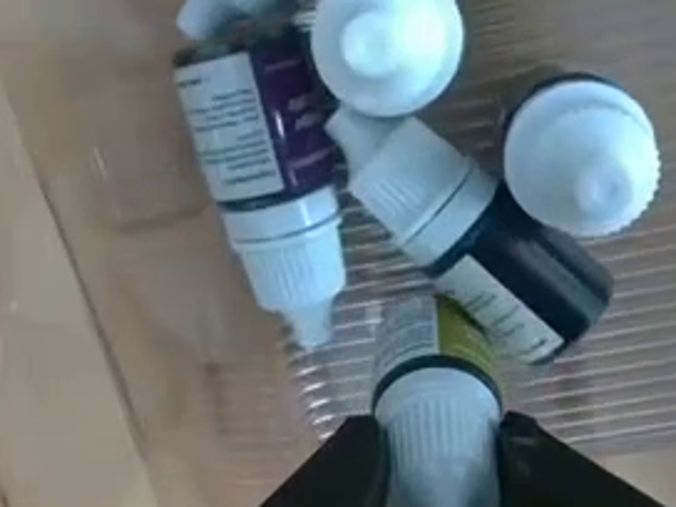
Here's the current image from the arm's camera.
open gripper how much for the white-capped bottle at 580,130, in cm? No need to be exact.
Approx. 2 cm
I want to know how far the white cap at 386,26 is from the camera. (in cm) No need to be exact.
Approx. 9 cm
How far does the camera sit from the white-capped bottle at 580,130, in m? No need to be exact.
Approx. 0.10 m
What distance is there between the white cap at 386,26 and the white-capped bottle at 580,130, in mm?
Approx. 27 mm
